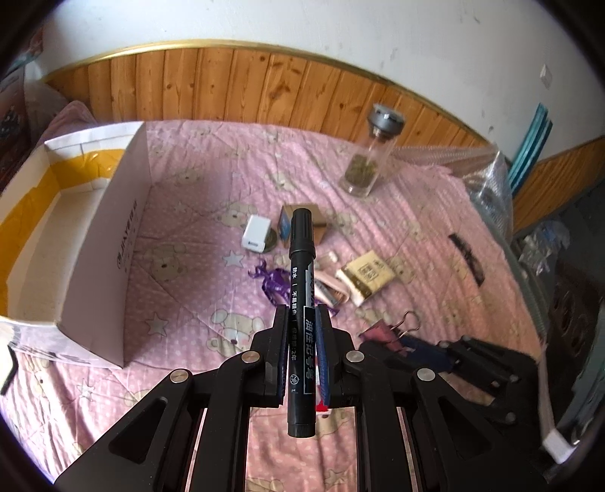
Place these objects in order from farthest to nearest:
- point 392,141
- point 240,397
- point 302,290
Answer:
1. point 392,141
2. point 302,290
3. point 240,397

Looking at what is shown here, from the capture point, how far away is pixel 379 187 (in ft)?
1.66

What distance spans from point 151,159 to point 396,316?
0.52 meters

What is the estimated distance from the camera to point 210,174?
1.265 ft

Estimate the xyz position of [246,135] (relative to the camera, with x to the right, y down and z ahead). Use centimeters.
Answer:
(-12.7, -27.9, 50.7)

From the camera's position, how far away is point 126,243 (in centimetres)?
22.0

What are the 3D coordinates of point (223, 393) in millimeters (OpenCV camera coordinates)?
(-24, 45, 61)

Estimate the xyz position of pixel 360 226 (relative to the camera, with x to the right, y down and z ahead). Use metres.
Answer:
(0.107, -0.042, 0.395)

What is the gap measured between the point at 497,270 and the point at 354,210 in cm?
44.5

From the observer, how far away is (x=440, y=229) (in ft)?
1.56

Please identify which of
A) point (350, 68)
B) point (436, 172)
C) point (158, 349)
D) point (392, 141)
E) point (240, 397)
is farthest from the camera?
point (436, 172)

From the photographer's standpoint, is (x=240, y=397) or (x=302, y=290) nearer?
(x=240, y=397)

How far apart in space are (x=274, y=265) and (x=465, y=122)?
80.1cm

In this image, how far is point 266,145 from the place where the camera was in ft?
1.64

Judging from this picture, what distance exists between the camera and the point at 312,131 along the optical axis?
0.59 metres

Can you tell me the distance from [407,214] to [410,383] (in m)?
0.46

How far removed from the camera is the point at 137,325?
0.668 feet

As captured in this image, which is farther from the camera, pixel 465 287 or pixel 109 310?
pixel 465 287

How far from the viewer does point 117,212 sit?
0.19 meters

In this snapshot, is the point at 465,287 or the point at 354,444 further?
the point at 465,287

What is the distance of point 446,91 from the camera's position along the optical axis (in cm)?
48.1

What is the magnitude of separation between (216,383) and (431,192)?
69.2 centimetres

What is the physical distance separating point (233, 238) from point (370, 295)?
7.76 inches
